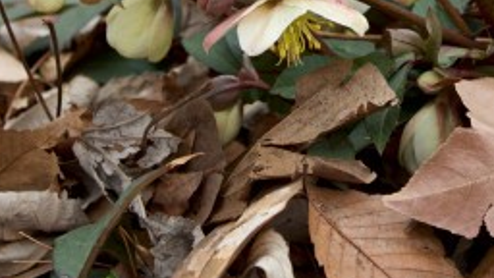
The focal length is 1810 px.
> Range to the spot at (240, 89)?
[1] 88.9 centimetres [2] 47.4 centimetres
[1]
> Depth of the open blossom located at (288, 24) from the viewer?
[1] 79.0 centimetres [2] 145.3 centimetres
[1]
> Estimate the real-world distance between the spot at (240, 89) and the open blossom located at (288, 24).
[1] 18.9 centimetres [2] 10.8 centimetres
[2]
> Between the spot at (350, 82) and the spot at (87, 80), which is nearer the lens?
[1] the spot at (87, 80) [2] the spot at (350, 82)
[2]
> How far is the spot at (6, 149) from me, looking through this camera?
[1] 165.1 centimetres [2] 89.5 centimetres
[2]
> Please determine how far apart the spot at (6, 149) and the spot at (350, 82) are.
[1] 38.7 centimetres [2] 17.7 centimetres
[2]
